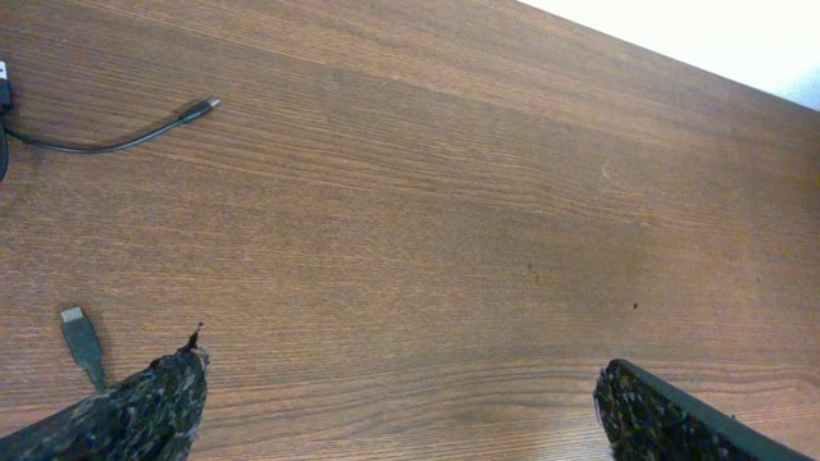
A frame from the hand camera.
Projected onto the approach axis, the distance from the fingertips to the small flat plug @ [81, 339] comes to 10.0 centimeters.
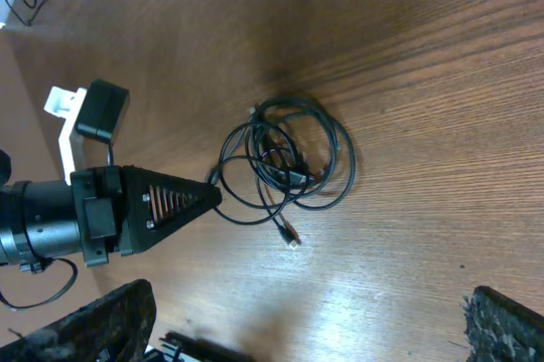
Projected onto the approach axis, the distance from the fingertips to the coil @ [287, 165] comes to 22.4 centimeters.
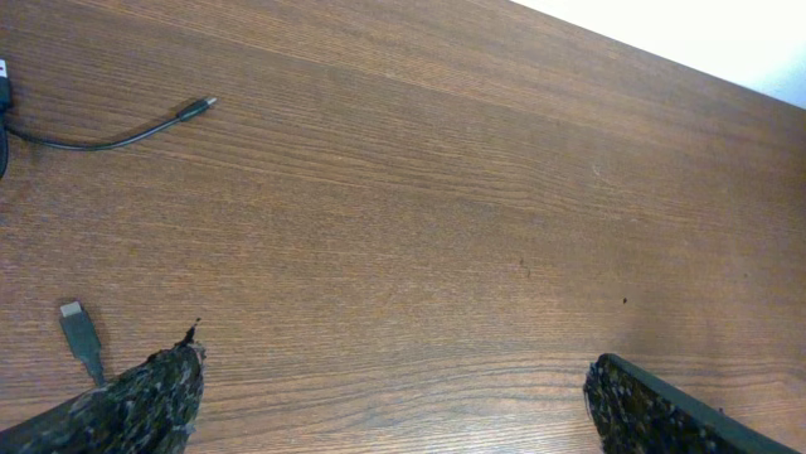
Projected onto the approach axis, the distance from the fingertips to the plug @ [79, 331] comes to 10.1 centimeters.
